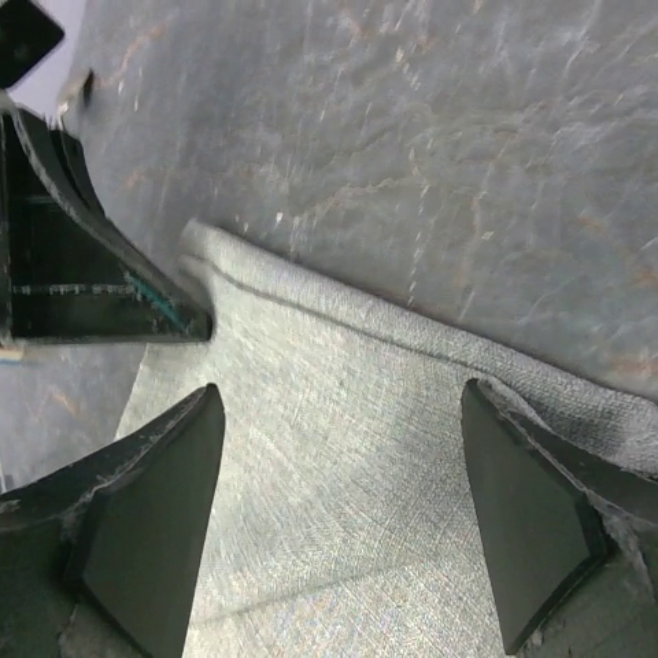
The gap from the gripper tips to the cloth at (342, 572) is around 65 millimeters.
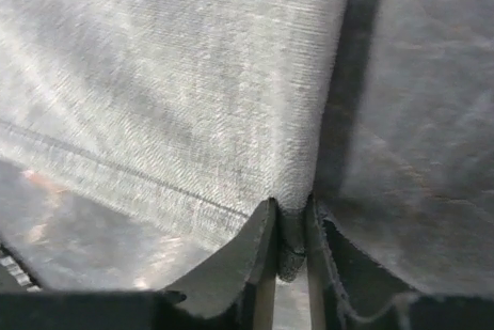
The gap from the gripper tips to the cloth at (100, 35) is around 96 millimeters.
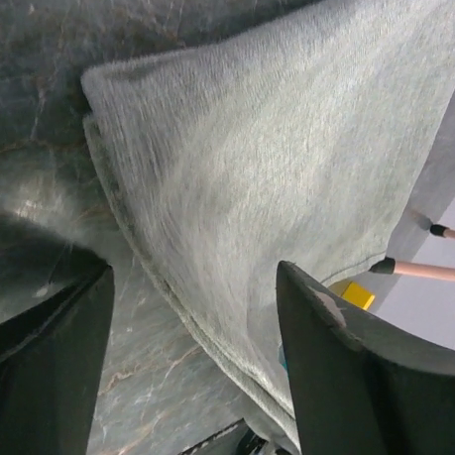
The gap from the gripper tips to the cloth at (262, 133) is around 59 millimeters.
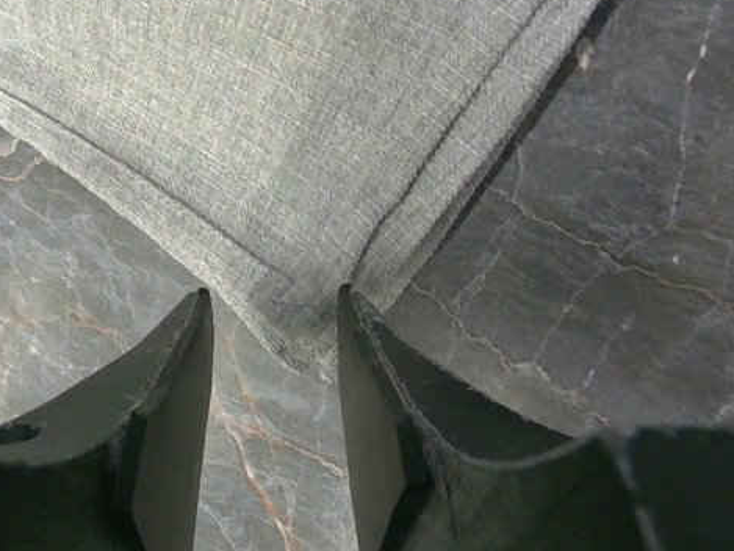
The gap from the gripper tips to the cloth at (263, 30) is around 62 millimeters.
